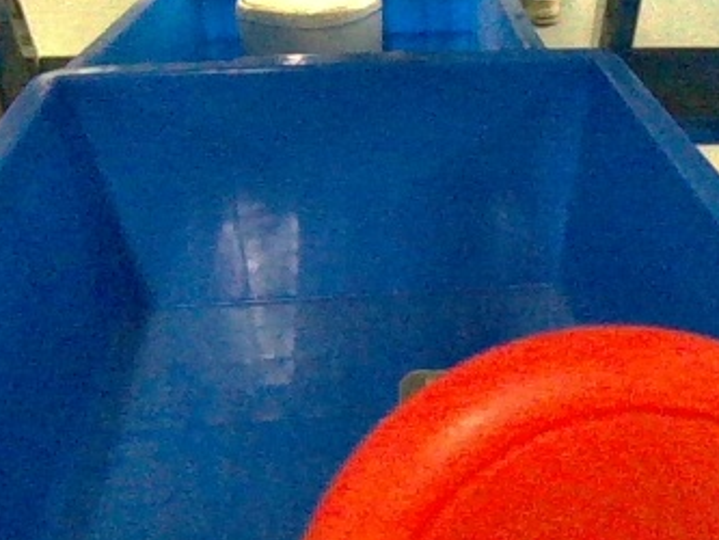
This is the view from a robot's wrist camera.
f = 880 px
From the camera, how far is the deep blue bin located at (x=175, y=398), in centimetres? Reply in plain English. Along the camera's viewing axis, the deep blue bin located at (x=175, y=398) is 54.5 cm out.
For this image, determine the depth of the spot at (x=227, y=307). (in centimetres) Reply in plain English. The z-distance from the camera to the spot at (x=227, y=307) is 62.2 cm.
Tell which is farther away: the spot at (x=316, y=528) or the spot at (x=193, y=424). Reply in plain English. Of the spot at (x=316, y=528) and the spot at (x=193, y=424), the one sitting further away is the spot at (x=193, y=424).
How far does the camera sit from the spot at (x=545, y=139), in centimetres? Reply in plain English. The spot at (x=545, y=139) appears at a camera distance of 57.1 cm.
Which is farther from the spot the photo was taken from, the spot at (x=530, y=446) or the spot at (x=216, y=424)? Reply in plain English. Seen from the camera, of the spot at (x=530, y=446) and the spot at (x=216, y=424) the further one is the spot at (x=216, y=424).
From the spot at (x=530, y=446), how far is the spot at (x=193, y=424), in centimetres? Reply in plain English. Between the spot at (x=530, y=446) and the spot at (x=193, y=424), the distance is 48.2 cm.
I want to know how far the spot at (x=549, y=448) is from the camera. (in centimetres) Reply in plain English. The range from the camera to the spot at (x=549, y=448) is 6.2 cm.
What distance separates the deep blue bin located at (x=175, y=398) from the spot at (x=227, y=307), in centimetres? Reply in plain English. Taking depth into account, the deep blue bin located at (x=175, y=398) and the spot at (x=227, y=307) are 9.6 cm apart.
